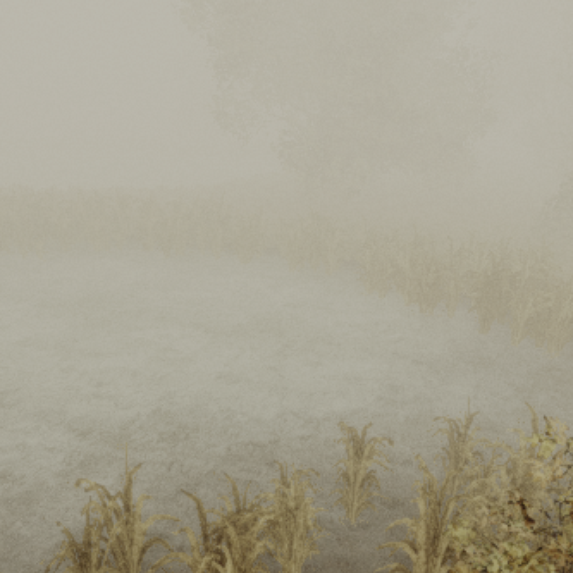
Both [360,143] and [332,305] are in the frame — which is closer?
[332,305]

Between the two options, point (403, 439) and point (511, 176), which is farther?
point (511, 176)

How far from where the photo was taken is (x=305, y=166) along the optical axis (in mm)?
26924

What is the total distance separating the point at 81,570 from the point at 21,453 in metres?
4.06

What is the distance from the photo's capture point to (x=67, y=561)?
6.29 meters

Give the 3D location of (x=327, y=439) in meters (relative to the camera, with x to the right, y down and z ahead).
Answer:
(0.69, 2.64, 9.18)

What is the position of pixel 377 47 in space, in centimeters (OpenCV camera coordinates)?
(424, -1111, 2752)

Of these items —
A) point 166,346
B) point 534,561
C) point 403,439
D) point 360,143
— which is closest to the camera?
point 534,561

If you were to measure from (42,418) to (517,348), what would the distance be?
418 inches

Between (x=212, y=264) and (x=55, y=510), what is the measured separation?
13033 mm

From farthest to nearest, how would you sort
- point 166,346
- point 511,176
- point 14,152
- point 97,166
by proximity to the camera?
point 14,152
point 97,166
point 511,176
point 166,346

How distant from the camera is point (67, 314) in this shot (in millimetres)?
14461

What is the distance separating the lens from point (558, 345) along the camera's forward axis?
13.1 meters

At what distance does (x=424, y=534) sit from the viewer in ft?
16.1

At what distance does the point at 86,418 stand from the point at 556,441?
27.3 ft

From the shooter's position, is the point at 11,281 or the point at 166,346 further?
the point at 11,281

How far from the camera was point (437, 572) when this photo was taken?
4.78 meters

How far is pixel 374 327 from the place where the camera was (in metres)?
14.3

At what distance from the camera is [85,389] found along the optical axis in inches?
415
